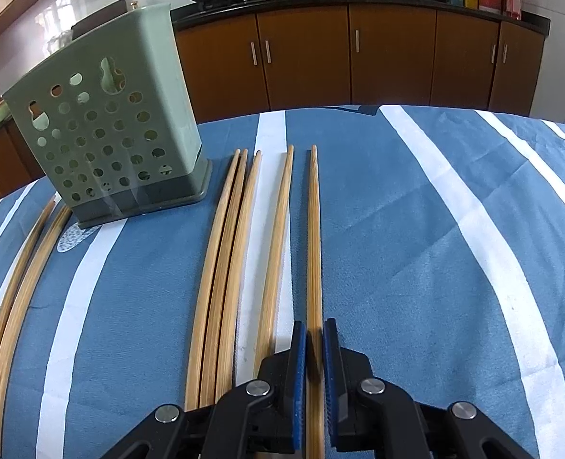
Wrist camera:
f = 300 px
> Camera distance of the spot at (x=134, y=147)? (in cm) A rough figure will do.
Roughly 18 cm from the viewpoint.
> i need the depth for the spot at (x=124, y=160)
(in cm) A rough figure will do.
The spot at (x=124, y=160) sits about 18 cm away.
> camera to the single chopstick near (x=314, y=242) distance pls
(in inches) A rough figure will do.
The camera is 6 in from the single chopstick near (x=314, y=242).
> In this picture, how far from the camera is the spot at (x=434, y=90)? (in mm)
That's 1208 mm.
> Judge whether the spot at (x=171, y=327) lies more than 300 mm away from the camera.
No.
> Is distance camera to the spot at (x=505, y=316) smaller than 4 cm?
No.
